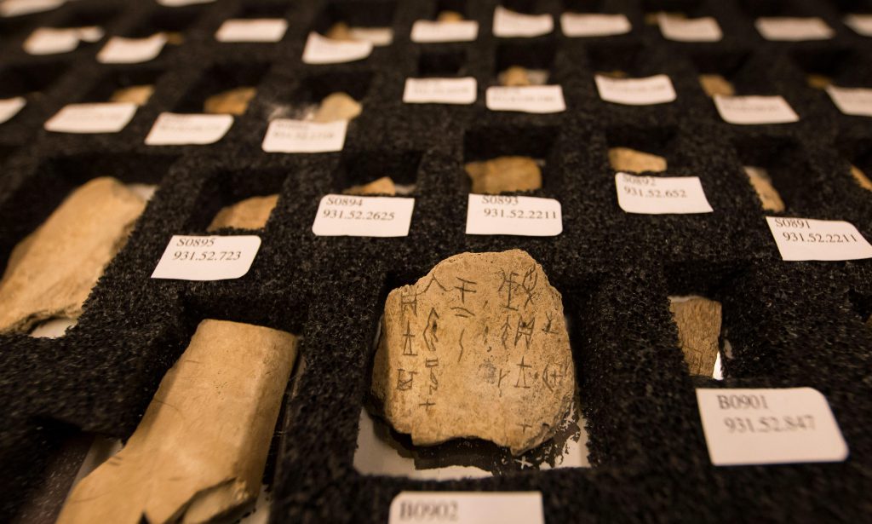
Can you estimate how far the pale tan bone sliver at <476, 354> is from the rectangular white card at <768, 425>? approx. 6.1 centimeters
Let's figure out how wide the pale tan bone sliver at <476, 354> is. approx. 4.6 centimeters
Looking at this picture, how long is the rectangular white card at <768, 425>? approx. 3.0 centimeters
